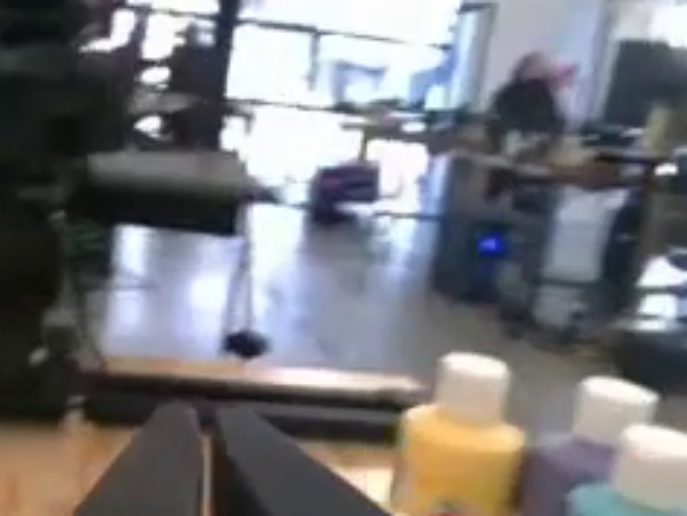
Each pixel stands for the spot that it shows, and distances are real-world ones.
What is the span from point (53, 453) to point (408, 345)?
3834 millimetres

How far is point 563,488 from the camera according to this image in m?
0.400

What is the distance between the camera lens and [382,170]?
5.857 meters

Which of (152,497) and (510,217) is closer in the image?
(152,497)

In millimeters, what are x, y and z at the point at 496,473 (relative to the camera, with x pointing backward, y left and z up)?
(-405, -60, -89)

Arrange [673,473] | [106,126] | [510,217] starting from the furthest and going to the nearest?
[510,217]
[106,126]
[673,473]

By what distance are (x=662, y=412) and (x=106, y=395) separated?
3.708 meters

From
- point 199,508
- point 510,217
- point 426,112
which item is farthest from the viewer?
point 426,112

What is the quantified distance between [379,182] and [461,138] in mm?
528

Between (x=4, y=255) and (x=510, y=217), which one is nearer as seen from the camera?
(x=4, y=255)

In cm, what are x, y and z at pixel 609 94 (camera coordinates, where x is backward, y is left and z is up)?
(-488.0, -119.9, 75.2)

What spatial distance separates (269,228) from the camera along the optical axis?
19.376ft

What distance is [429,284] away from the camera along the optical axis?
5.732 metres

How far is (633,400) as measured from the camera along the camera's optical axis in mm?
404

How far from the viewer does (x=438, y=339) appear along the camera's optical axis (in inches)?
182.69

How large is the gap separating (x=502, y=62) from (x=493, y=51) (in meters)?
0.083

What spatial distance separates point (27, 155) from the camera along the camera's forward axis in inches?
19.96

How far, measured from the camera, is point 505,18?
228.11 inches

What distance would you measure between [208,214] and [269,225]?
15.771 ft

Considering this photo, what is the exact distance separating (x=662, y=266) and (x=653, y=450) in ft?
15.295

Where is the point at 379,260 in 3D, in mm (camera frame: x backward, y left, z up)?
(-5997, -190, -24)

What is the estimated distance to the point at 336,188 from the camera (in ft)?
19.236

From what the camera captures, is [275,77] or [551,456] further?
[275,77]
